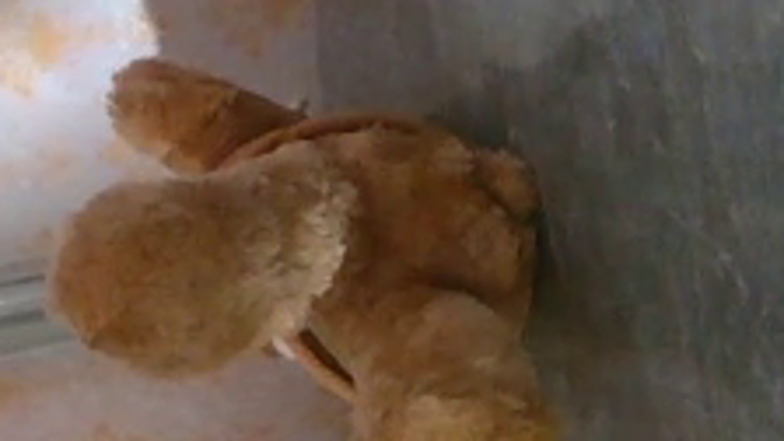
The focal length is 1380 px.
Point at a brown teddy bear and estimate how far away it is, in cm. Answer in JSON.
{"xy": [358, 246], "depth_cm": 46.7}
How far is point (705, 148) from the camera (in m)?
0.37
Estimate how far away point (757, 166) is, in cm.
35.0
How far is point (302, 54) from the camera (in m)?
0.75
